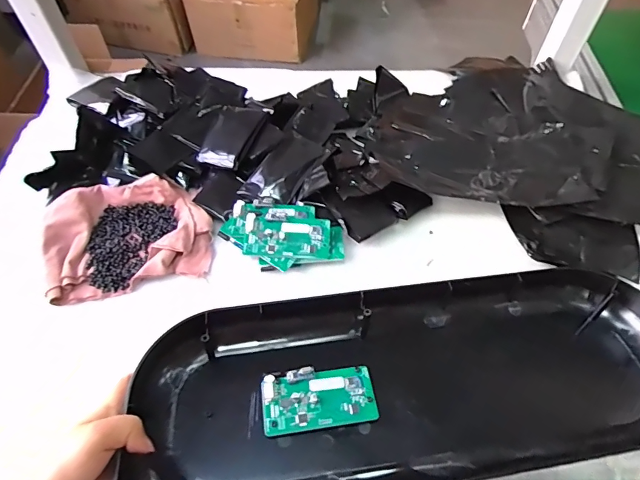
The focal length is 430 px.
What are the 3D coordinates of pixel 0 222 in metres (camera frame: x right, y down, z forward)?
(-0.399, -0.022, 0.533)

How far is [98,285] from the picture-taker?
45.7cm

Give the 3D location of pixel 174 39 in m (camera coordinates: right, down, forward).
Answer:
(-0.684, -0.940, 2.007)

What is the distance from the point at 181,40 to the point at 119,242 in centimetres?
183.4

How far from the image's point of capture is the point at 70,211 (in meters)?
0.48

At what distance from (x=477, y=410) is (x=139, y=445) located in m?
0.48

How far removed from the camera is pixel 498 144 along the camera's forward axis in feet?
1.74

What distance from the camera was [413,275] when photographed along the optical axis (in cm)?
47.4

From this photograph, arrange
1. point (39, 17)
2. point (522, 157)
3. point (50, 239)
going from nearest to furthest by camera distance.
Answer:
1. point (50, 239)
2. point (522, 157)
3. point (39, 17)

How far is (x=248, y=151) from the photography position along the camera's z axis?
518 mm

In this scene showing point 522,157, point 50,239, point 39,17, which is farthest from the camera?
point 39,17

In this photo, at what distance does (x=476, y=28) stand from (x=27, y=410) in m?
2.47

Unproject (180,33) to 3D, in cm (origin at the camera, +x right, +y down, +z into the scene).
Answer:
(-64.8, -96.0, 198.5)

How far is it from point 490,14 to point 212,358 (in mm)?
2510

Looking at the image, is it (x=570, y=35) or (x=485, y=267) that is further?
(x=570, y=35)

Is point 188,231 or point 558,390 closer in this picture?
point 188,231

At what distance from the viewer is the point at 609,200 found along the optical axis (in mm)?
497

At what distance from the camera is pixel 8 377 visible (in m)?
0.41

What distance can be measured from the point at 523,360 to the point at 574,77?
0.42m

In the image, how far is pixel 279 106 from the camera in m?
0.56

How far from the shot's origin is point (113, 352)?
0.44 meters

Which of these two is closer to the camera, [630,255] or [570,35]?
[630,255]

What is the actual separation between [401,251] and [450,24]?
2224mm
